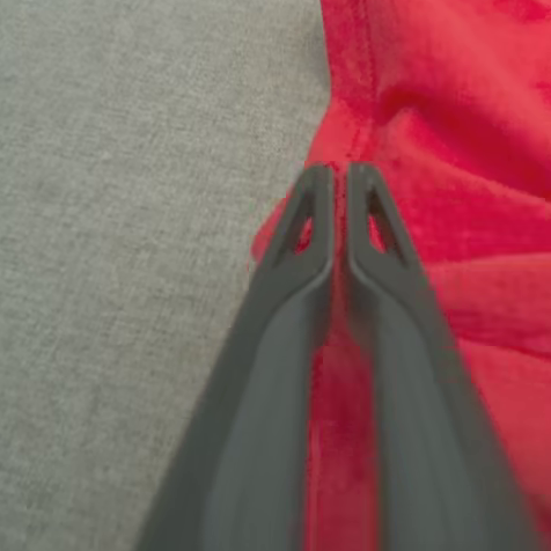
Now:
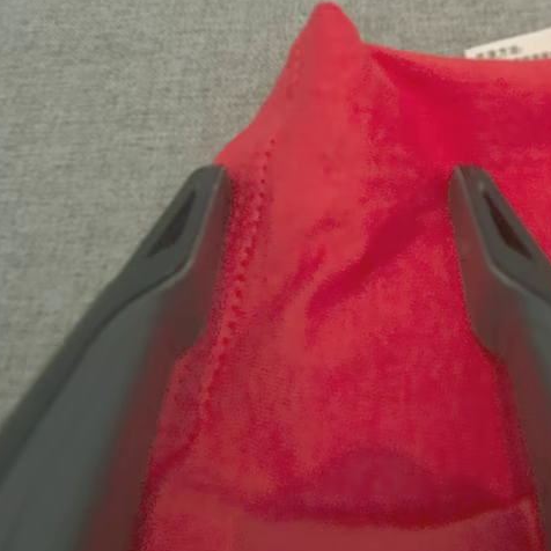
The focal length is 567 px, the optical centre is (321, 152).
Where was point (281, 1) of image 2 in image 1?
out of view
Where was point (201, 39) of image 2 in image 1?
out of view
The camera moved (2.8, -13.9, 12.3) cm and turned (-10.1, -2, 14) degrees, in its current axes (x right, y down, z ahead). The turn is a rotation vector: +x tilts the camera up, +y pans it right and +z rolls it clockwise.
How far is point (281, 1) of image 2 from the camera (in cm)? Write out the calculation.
Match in image 1: out of view, so can't triangulate
Depth by eye ≈ 13.5 cm
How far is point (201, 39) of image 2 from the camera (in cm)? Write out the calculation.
Match in image 1: out of view, so can't triangulate
Depth by eye ≈ 13.2 cm
